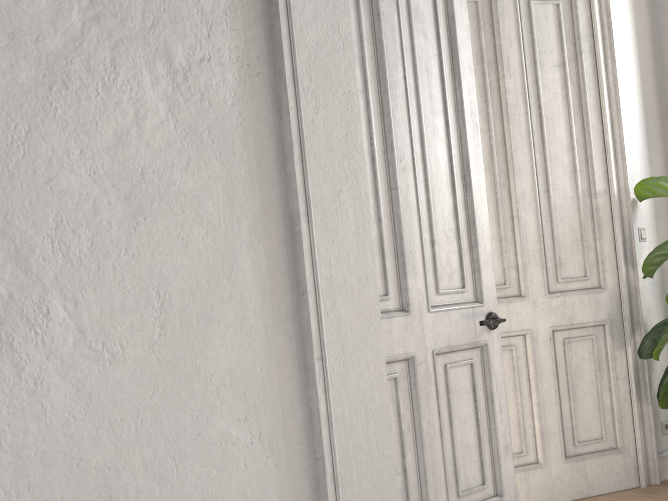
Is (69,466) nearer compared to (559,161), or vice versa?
(69,466)

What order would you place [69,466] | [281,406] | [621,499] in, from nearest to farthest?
[69,466]
[281,406]
[621,499]

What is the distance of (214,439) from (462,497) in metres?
1.34

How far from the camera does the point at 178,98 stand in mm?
2880

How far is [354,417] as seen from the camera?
325 cm

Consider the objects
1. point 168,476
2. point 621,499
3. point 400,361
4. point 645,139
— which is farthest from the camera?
point 645,139

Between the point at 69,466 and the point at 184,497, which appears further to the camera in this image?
the point at 184,497

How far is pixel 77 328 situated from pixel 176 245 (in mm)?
429

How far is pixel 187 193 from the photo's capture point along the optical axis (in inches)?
113

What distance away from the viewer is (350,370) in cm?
326

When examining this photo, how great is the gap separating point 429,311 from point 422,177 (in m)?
0.57

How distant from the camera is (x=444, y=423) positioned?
3.65m

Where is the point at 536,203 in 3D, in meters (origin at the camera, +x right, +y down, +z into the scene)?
(1.04, -0.24, 4.57)

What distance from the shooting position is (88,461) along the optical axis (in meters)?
2.52

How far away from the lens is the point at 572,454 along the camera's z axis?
453 centimetres

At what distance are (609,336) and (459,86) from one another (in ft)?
5.38

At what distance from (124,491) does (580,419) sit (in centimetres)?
276

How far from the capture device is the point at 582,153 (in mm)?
4719

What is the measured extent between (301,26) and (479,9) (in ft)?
5.21

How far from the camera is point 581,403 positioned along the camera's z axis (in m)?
4.58

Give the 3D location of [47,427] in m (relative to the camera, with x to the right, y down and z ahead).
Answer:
(-0.79, 0.49, 2.44)

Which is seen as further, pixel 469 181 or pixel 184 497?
pixel 469 181

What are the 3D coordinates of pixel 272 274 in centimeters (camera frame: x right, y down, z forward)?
(-21, 8, 306)
